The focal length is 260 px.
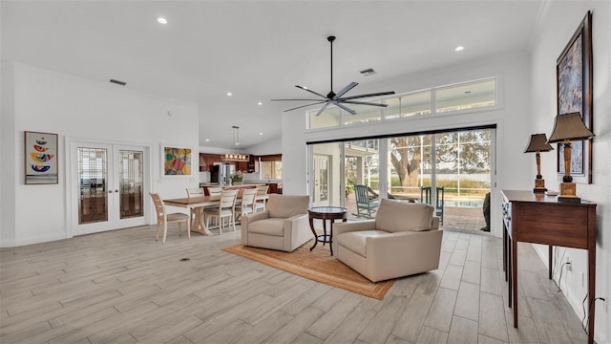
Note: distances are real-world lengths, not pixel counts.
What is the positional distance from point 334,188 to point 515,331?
530 centimetres

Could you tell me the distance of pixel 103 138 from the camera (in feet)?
17.8

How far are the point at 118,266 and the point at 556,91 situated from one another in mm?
5751

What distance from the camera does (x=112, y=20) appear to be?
346cm

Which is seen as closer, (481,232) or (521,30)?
(521,30)

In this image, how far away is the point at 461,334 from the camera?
77.9 inches

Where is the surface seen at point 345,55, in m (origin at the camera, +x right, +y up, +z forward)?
(0.69, 2.02, 4.59)

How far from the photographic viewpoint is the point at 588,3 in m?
2.12

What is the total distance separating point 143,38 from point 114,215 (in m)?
3.80

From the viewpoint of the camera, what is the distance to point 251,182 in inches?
497

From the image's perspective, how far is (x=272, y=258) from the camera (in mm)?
3713

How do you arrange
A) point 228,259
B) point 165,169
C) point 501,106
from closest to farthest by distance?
point 228,259, point 501,106, point 165,169

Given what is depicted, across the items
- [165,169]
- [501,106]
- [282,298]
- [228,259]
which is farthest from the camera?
[165,169]

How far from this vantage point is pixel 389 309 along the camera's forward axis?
235cm

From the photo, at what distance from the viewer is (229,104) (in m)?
7.41

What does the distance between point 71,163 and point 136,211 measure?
159cm

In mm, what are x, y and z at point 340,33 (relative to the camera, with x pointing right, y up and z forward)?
(509, 2014, 3857)

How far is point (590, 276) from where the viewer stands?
5.83 ft

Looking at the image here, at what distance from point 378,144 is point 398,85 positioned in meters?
1.34

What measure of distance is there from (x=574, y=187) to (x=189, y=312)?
10.4 ft

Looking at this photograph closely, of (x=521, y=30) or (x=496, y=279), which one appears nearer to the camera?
(x=496, y=279)

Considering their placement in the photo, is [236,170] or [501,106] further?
[236,170]

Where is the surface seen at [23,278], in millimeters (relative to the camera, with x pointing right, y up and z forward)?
(-3304, -1247, 3094)
